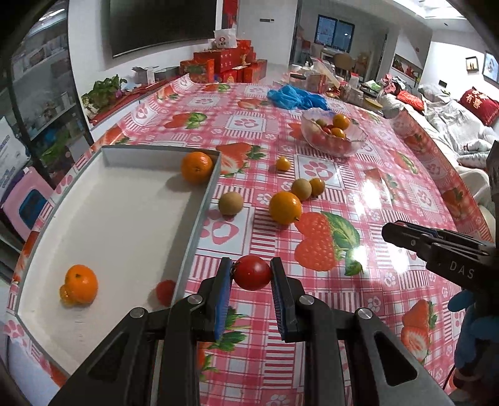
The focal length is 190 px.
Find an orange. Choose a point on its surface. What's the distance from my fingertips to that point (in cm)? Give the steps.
Where the fingertips would meet: at (250, 263), depth ≈ 13.1 cm
Orange: at (196, 168), depth ≈ 21.6 cm
Forward = object depth - fingertip depth = 21.6 - 13.1 = 8.5 cm
Right of the fingertips ≈ -6.4 cm
Down from the fingertips ≈ -8.8 cm
Total distance = √(forward² + right² + down²) = √(8.5² + (-6.4)² + (-8.8)²) = 13.8 cm
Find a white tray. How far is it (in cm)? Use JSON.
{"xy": [128, 219], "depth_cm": 19.8}
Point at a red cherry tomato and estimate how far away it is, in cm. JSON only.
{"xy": [252, 274], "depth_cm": 10.7}
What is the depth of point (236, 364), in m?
0.12
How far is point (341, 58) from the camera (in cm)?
323.0
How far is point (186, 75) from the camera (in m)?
0.50
